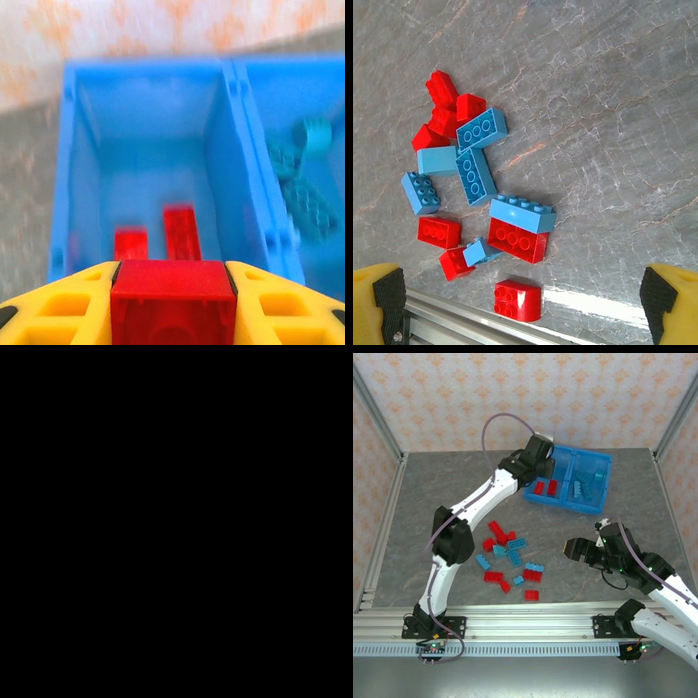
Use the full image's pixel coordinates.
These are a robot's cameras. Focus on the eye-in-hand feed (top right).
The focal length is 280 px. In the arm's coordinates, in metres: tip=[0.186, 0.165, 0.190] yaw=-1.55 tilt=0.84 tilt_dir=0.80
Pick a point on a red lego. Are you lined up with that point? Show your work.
Red lego: pixel (518, 300)
Where the gripper would land if lowered straight down: (654, 230)
Error right in the picture: about -0.127 m
Error up in the picture: about -0.077 m
Picture right, in the arm's axes = (cos(yaw), sin(yaw)) = (cos(-1.55), sin(-1.55)) = (0.021, -1.000)
Picture up, in the arm's axes = (-sin(yaw), cos(yaw)) = (1.000, 0.021)
Move = error right * picture right + error up * picture up = -0.127 * (0.021, -1.000) + (-0.077) * (1.000, 0.021) = (-0.080, 0.125) m
Target = tip + move = (0.186, 0.165) + (-0.080, 0.125) = (0.106, 0.290) m
Length of the move = sqrt((-0.080)^2 + 0.125^2) = 0.148 m
Lined up (within 0.02 m)? 0.148 >= 0.02, so no
